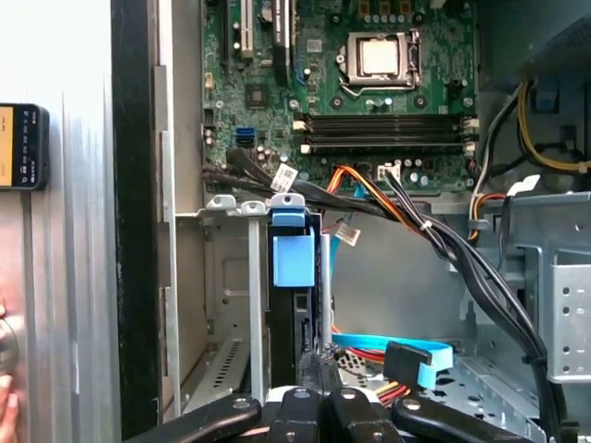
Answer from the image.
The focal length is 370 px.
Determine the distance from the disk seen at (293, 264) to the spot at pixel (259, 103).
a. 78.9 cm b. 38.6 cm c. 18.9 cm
c
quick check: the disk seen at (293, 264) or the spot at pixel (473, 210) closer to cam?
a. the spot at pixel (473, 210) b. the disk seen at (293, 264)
b
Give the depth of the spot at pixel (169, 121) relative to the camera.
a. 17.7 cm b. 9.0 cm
a
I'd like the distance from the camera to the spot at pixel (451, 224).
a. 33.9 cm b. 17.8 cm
a
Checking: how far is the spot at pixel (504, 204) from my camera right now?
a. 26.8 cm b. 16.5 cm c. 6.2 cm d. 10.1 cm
a
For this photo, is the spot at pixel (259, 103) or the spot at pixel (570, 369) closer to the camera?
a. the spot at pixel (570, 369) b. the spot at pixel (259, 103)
a
